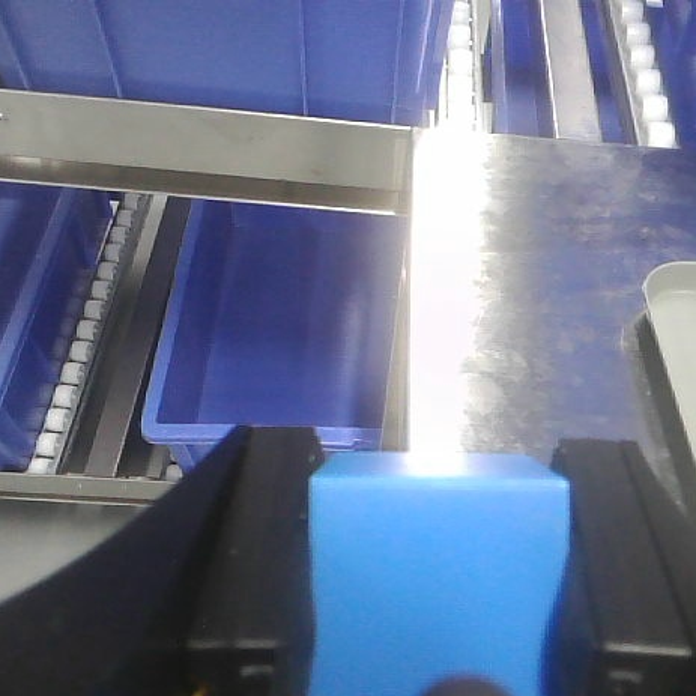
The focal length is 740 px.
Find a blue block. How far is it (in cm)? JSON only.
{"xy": [439, 552], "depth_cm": 9.2}
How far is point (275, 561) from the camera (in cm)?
8.6
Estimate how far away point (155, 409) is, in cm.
83.6
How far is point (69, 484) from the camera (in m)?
0.995
